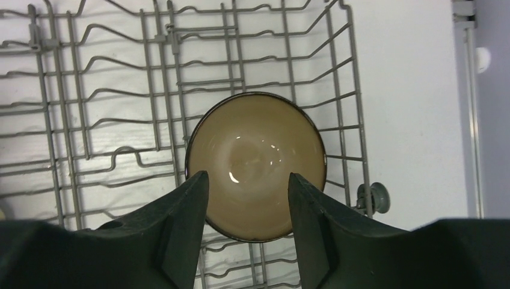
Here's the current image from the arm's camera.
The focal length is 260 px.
As pictured, are the gripper fingers to the left or the right of the dish rack located at (101, 117)?
(A) right (B) left
(A)
Imagine someone sliding the brown bowl located at (255, 141) over to the dish rack located at (101, 117). Right or left, in the image?
(A) left (B) right
(A)
Picture the gripper moving 70 mm forward the way it points: would its fingertips end up past the dish rack located at (101, 117)?
(A) Yes (B) No
(B)
